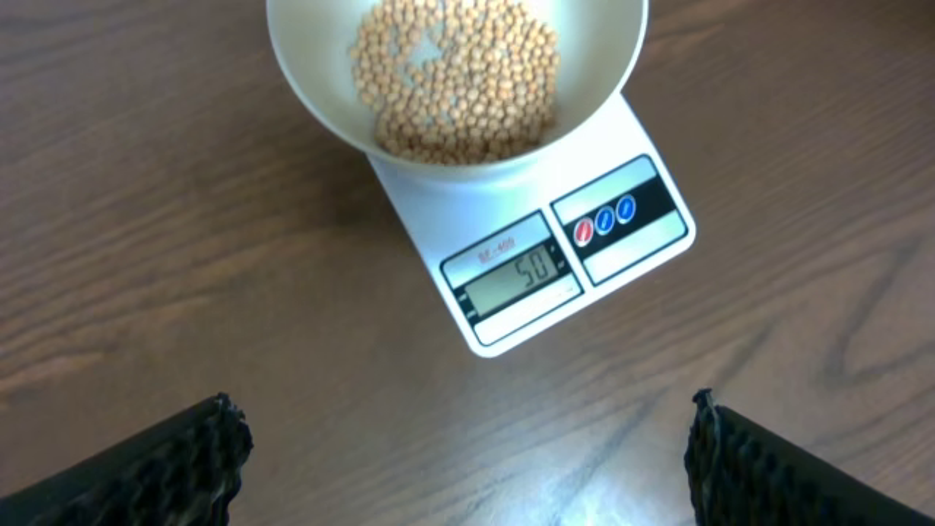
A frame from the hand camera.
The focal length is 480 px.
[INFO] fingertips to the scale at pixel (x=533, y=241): 19 centimeters.
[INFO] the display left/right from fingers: Right 3 centimeters.
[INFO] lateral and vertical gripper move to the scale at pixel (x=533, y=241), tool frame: Right 4 centimeters / down 4 centimeters.
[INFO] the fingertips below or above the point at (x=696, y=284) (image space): Below.
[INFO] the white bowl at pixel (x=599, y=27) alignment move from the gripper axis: Right 7 centimeters / up 7 centimeters.
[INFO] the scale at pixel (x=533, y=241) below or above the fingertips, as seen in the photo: Above.
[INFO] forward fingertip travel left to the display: 17 centimeters.
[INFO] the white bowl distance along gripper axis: 21 centimeters.
